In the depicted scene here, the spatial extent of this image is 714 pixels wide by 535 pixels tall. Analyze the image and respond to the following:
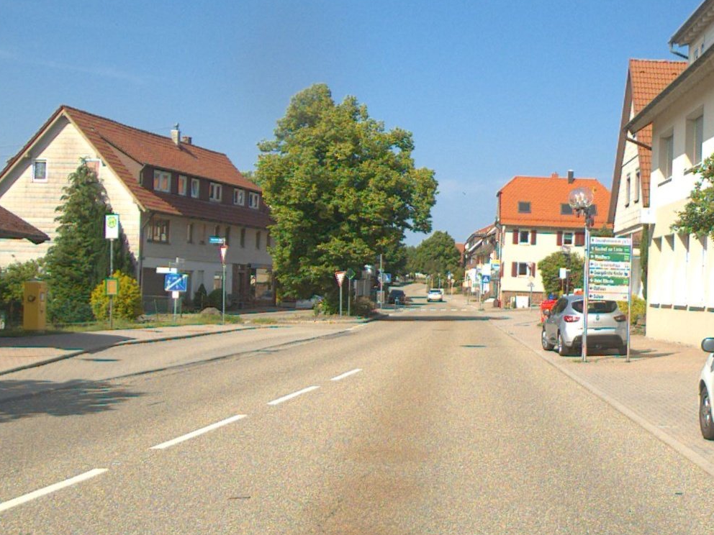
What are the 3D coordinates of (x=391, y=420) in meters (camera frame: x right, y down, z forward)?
(0.43, 1.81, 14.44)

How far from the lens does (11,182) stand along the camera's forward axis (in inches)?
2706

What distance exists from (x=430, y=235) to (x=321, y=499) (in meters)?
57.0

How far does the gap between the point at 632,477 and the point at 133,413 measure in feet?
25.5

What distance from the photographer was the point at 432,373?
23164mm

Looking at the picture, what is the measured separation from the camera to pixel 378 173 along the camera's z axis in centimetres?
6218

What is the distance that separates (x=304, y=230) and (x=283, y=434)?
5013 cm

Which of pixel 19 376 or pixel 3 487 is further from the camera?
pixel 19 376

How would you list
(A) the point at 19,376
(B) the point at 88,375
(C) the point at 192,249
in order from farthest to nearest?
(C) the point at 192,249 > (B) the point at 88,375 > (A) the point at 19,376

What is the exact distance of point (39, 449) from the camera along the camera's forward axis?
12.0m

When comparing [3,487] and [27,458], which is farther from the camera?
[27,458]

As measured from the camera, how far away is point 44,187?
68.2 meters

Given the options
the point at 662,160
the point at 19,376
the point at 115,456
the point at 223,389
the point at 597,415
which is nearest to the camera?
the point at 115,456

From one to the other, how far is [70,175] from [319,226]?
1506cm

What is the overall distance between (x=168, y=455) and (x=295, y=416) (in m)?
3.65

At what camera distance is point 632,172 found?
4862 centimetres

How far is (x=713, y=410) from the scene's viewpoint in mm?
11898

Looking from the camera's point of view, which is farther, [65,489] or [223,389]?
[223,389]

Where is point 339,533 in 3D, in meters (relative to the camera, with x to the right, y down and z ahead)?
(-0.11, 1.67, 7.66)

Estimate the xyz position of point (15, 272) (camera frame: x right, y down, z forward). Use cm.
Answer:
(-1862, 31, 6627)

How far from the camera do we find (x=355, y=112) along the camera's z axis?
6670 centimetres

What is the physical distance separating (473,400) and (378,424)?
326cm

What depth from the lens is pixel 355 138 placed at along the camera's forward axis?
206 feet
